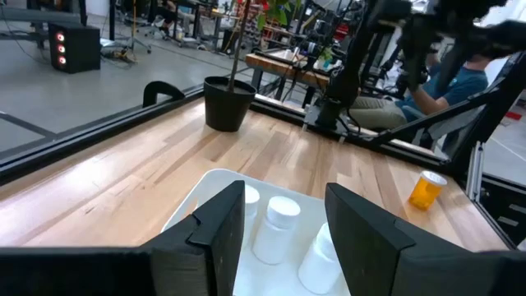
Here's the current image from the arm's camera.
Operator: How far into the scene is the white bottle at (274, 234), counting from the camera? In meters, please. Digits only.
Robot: 0.295
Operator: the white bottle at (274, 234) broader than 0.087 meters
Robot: no
